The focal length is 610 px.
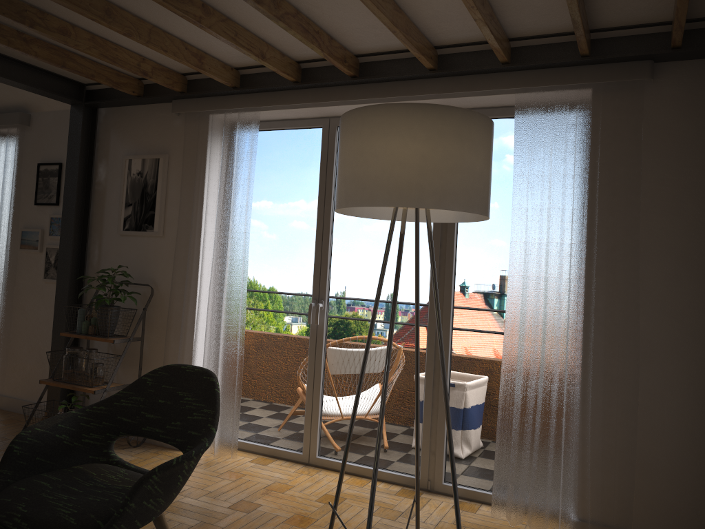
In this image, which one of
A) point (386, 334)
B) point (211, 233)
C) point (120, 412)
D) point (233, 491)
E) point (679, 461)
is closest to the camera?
point (120, 412)

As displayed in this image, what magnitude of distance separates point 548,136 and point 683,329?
114 centimetres

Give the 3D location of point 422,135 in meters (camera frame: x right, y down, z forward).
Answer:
(0.18, -0.27, 1.60)

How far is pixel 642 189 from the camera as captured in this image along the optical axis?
2980 millimetres

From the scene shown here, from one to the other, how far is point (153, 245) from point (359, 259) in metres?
1.50

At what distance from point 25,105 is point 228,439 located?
315cm

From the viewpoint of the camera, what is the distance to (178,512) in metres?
3.05

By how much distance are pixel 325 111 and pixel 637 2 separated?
189cm

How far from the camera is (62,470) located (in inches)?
89.2

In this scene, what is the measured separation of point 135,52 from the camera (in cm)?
369

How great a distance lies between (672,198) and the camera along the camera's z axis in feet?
9.59

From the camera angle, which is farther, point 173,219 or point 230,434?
point 173,219

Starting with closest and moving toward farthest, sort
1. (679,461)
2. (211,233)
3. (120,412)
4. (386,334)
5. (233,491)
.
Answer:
(120,412), (679,461), (233,491), (386,334), (211,233)

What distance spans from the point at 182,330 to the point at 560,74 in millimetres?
2780

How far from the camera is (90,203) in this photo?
4520 mm

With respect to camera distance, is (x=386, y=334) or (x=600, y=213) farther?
(x=386, y=334)

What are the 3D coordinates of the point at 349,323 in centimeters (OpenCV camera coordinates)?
(-2, 54, 386)

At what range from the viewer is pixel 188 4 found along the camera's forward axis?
2.80 meters

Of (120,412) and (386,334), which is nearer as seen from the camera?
(120,412)

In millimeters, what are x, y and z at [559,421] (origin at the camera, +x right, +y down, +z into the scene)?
(1037, 915, 3059)

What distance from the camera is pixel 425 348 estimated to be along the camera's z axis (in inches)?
143

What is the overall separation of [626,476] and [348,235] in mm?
2026

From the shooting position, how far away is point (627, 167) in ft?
9.76
